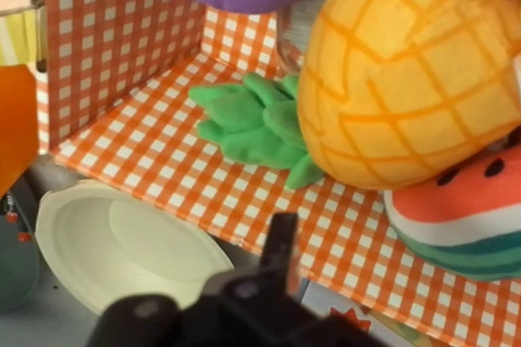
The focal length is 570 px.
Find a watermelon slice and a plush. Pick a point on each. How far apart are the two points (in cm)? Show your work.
Watermelon slice: pixel (511, 217), depth: about 19.4 cm
Plush: pixel (407, 87), depth: about 18.0 cm
Offset in the image plane: about 5.6 cm
Depth offset = 19.4 - 18.0 = 1.4 cm
Straight-line distance = sqrt(offset in the image plane^2 + depth offset^2) = sqrt(5.6^2 + 1.4^2) = 5.8 cm
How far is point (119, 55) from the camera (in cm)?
25.4
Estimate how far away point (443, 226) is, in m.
0.21
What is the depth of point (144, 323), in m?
0.10
